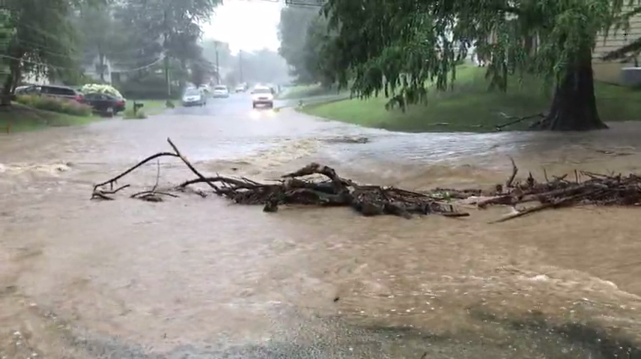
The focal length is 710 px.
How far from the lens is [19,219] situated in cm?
1027

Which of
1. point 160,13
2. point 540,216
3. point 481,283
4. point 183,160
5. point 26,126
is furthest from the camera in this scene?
point 160,13

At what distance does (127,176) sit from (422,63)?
6.79 meters

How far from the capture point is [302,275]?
6.96m

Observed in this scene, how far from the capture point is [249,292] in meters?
6.45

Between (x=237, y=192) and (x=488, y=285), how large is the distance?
5899 mm

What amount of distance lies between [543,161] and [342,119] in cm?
1828

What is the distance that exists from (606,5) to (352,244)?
8.71 meters

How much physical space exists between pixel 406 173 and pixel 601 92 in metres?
16.3

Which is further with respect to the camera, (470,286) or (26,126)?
(26,126)

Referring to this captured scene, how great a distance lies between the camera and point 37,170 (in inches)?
618

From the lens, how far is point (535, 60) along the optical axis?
15070 mm

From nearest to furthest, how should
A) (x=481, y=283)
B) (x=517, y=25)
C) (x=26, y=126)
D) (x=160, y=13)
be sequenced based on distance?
(x=481, y=283) < (x=517, y=25) < (x=26, y=126) < (x=160, y=13)

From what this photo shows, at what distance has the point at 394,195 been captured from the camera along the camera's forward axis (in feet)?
35.2

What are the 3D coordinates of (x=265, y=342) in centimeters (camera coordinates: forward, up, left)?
(514, -118, 40)

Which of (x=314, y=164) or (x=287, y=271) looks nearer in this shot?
(x=287, y=271)

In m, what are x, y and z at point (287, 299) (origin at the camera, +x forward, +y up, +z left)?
(6.18, -1.05, 0.28)

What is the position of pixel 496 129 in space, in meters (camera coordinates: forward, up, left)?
(23.61, 1.68, -5.84)

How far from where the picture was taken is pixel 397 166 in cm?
1552

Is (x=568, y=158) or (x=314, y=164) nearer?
(x=314, y=164)

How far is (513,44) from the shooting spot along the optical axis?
14898 millimetres

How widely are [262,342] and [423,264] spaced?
2630 millimetres

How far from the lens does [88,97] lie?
41.5 meters
